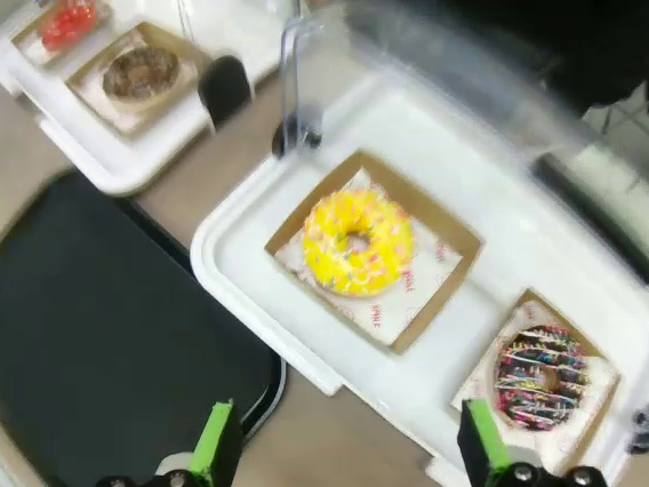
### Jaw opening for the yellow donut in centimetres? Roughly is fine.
9cm

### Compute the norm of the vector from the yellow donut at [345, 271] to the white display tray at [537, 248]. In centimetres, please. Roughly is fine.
20cm

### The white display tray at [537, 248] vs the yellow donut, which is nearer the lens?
the yellow donut

